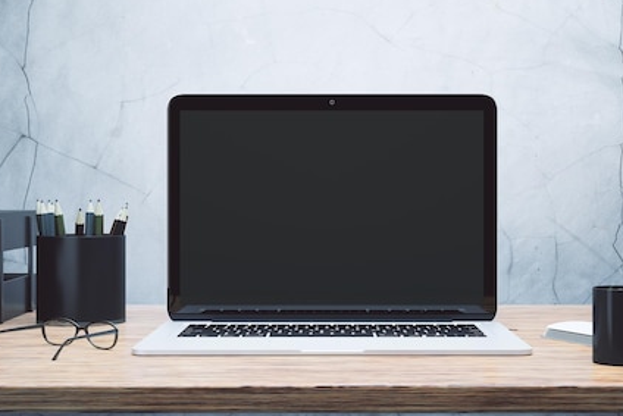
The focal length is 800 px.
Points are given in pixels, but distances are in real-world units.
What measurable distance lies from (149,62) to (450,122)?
0.56m

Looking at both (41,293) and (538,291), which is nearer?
(41,293)

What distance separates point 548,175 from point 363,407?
757 millimetres

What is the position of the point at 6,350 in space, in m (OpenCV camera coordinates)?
(-0.37, 0.17, 0.99)

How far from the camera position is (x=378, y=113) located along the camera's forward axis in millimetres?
1192

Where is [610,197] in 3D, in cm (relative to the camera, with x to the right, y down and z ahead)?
(53, -2, 141)

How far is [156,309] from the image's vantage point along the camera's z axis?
1.34 m

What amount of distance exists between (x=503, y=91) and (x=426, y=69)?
140 millimetres

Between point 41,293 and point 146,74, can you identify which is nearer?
point 41,293

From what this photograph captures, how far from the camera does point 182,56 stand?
141cm

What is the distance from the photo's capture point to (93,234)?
3.98ft

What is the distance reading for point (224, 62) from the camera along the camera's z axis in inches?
55.3

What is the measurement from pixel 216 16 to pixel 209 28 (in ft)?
0.08

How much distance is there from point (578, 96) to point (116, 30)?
2.69 feet

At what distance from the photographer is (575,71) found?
4.56 ft

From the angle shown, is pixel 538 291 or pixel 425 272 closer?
pixel 425 272

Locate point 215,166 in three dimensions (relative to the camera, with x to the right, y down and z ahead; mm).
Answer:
(-143, -61, 1192)

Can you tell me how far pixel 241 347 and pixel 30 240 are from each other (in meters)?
0.53

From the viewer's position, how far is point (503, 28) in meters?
1.39

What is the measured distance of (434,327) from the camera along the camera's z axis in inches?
43.0

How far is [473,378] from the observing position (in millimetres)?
812
